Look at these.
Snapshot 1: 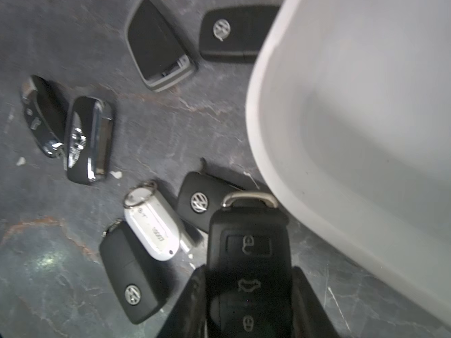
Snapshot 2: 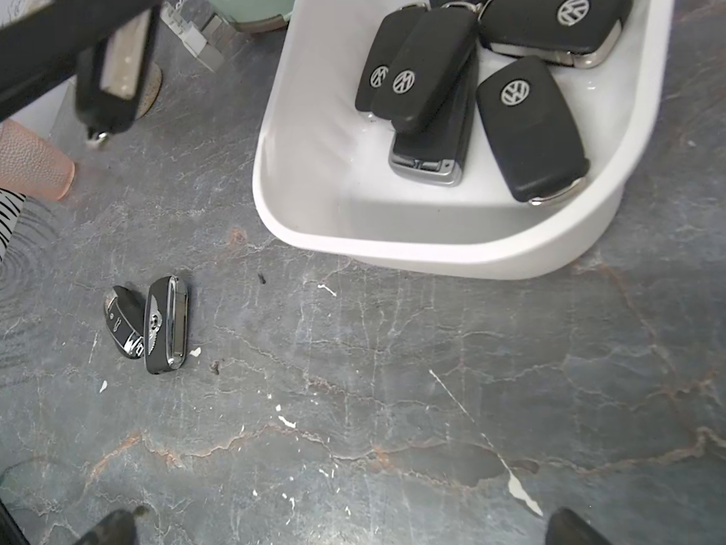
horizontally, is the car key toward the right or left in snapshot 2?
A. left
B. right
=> B
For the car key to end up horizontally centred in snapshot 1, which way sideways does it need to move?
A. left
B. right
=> B
